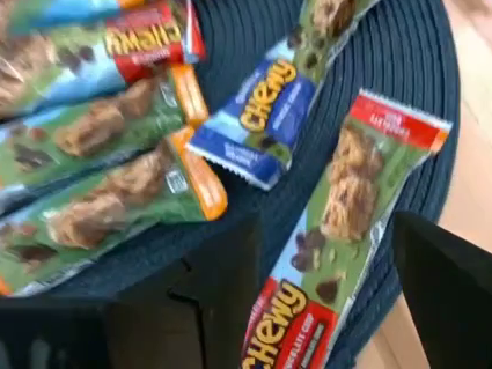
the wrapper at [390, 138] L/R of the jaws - Right
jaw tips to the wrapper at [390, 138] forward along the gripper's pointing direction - 59 millimeters
